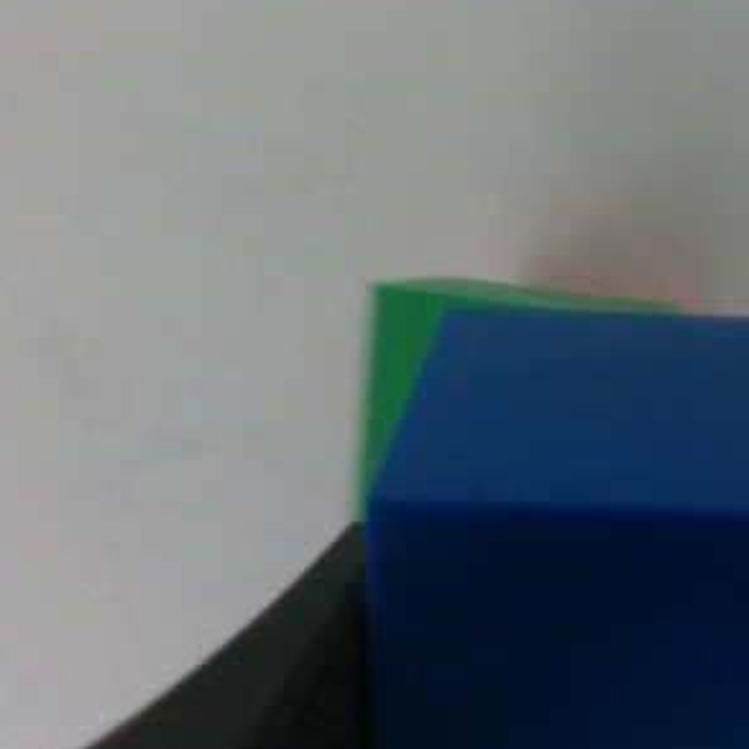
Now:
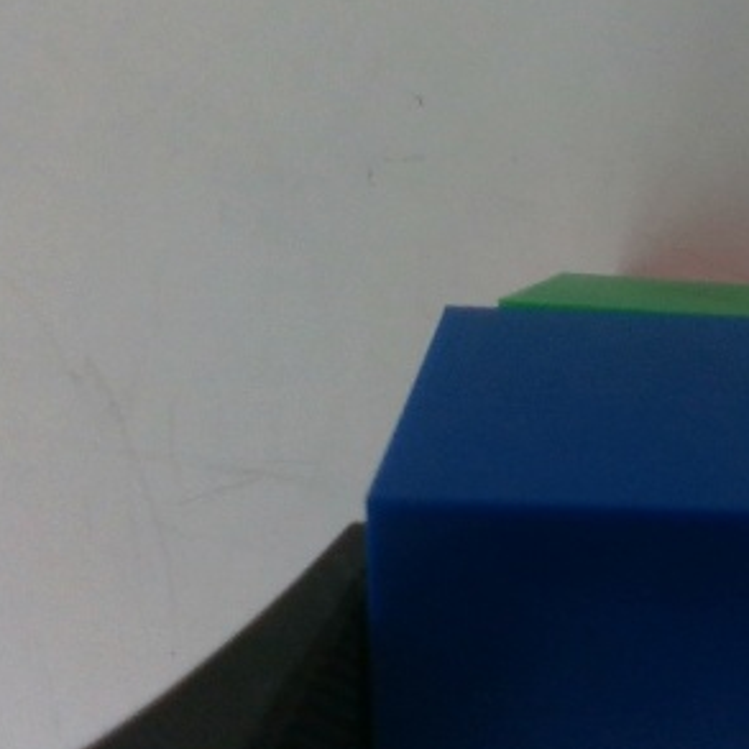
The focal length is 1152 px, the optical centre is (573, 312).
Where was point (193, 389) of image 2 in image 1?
[145, 366]
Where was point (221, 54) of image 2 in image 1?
[189, 80]
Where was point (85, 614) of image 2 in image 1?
[38, 558]
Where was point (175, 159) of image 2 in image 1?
[143, 167]
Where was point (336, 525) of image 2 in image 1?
[261, 491]
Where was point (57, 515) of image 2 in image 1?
[20, 469]
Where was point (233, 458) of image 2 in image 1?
[176, 428]
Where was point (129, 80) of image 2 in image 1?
[109, 97]
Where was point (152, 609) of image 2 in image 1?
[96, 557]
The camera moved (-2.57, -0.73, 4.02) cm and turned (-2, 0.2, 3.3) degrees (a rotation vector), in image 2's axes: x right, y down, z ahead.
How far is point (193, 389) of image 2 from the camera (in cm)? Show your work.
In image 1: (145, 366)
Lens distortion: small
Corrected for the turn = (145, 366) rotated by (2, -0.2, -3.3) degrees = (144, 350)
Disparity in x = 144 - 193 = -49 px
Pixels from centre = 144 - 573 = -429 px
Depth = (focal length × move right - pixels from centre × move ahead) / disparity = (1152 × (-2.57) - (-429) × 4.02) / (-49) = (-2960.64 - (-1724.58)) / (-49) = -1236.06 / (-49) = 25.2 cm
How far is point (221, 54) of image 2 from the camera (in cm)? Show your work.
In image 1: (189, 80)
Lens distortion: small
Corrected for the turn = (189, 80) rotated by (2, -0.2, -3.3) degrees = (168, 60)
Disparity in x = 168 - 221 = -53 px
Pixels from centre = 168 - 573 = -405 px
Depth = (focal length × move right - pixels from centre × move ahead) / disparity = (1152 × (-2.57) - (-405) × 4.02) / (-53) = (-2960.64 - (-1628.1)) / (-53) = -1332.54 / (-53) = 25.1 cm
